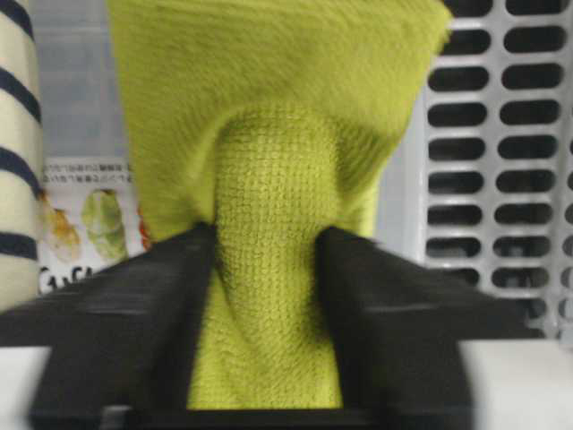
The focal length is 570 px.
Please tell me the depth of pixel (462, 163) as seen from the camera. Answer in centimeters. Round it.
18 centimeters

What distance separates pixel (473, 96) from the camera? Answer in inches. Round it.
7 inches

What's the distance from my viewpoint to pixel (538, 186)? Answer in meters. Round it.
0.19 meters

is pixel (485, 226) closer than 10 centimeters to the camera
nope

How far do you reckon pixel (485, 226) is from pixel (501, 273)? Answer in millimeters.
21 millimeters

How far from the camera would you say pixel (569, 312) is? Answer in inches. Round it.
8 inches

